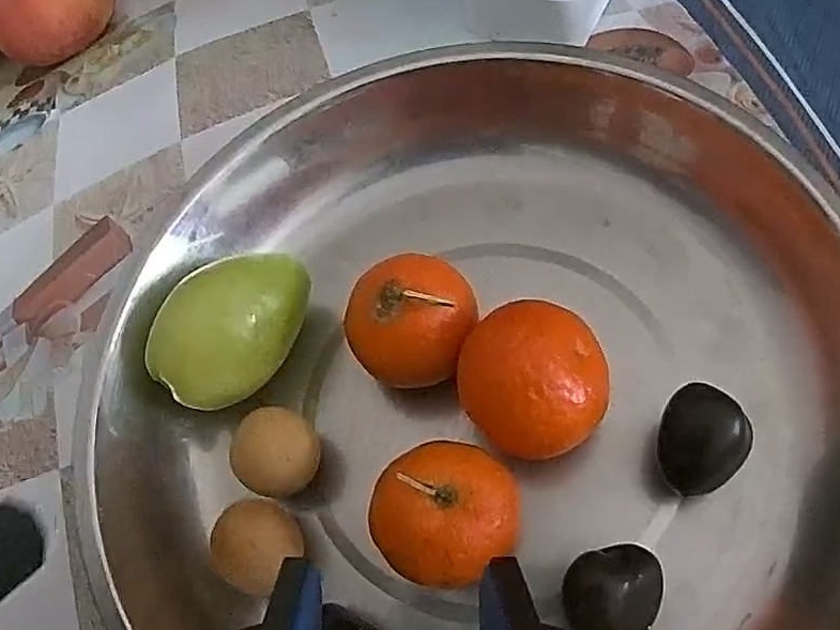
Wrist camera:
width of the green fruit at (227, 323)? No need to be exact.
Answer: 0.05 meters
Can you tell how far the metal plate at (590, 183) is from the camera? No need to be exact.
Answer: 0.20 meters
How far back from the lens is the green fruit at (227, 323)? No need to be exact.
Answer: 0.18 meters
